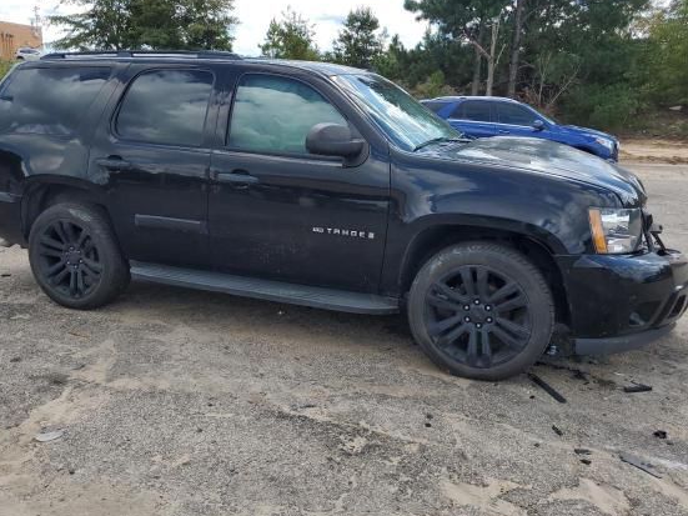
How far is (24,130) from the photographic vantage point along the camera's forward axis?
15.3 feet

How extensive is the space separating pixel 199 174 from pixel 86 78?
1.27 meters

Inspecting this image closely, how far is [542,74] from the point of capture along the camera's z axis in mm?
26777

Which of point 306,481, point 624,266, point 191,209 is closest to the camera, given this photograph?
point 306,481

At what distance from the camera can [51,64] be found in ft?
15.6

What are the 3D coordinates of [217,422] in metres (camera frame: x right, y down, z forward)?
(-0.62, 0.81, 3.20)

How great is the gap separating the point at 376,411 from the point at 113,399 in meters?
1.38

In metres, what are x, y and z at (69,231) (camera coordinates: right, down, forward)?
(-1.97, -0.19, 4.63)

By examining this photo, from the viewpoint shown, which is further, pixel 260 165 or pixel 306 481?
pixel 260 165

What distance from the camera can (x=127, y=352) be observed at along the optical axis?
13.2ft

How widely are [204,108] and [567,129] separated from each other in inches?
401

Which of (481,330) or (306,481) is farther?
(481,330)

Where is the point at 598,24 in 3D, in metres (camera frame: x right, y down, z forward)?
(10.30, -9.45, 26.47)

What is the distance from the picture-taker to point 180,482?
2708mm

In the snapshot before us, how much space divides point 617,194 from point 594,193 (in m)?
0.15

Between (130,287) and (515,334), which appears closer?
(515,334)

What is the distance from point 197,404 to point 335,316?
160 cm

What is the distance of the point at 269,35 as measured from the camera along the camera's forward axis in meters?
33.9

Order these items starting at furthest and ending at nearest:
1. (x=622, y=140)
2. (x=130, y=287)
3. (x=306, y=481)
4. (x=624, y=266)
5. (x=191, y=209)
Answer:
(x=622, y=140)
(x=130, y=287)
(x=191, y=209)
(x=624, y=266)
(x=306, y=481)

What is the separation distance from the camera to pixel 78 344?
4152mm

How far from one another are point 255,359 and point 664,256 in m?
2.45

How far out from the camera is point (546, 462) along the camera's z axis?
2.94 meters

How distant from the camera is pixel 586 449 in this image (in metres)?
3.08
